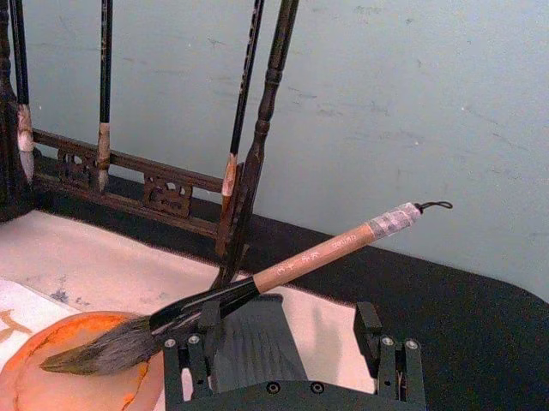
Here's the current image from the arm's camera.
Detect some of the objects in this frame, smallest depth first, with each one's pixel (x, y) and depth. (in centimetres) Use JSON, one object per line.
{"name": "orange round plate", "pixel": [24, 386], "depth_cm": 19.9}
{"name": "large calligraphy brush", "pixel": [133, 342], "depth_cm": 21.2}
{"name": "large calligraphy brush", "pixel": [229, 181], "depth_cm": 29.0}
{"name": "large calligraphy brush", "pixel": [103, 153], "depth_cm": 30.5}
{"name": "large calligraphy brush", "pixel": [25, 139], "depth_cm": 31.6}
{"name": "beige felt mat", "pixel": [81, 266], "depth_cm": 32.3}
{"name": "dark wooden brush rack", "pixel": [167, 196], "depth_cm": 32.4}

